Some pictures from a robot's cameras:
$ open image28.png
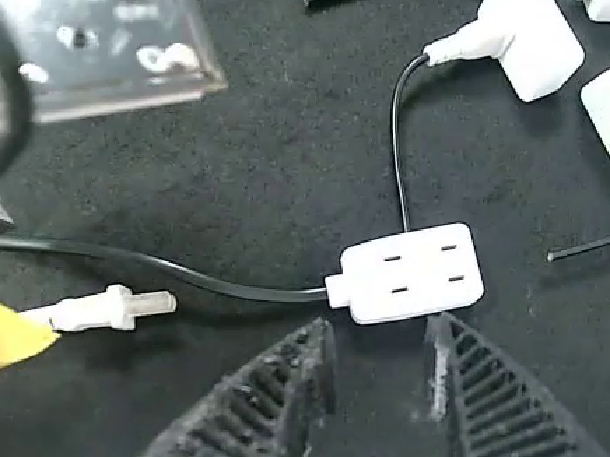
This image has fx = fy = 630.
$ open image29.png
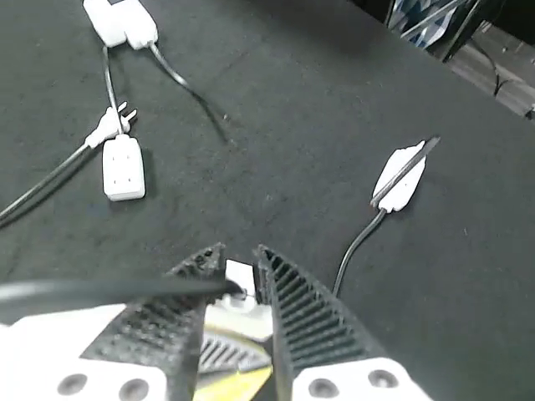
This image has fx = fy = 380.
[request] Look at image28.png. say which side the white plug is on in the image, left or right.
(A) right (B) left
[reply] A
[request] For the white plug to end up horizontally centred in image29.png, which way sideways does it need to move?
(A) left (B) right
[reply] B
